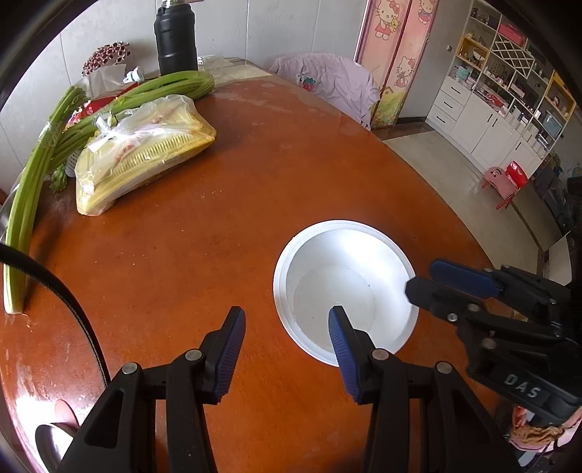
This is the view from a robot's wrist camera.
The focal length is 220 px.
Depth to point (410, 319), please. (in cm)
13.6 centimeters

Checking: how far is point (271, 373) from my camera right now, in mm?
161 millimeters

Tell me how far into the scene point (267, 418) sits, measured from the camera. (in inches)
5.6 inches

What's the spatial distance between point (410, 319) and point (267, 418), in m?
0.133 meters

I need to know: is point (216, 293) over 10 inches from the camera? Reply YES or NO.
NO

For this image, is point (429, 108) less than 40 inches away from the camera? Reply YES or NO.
NO

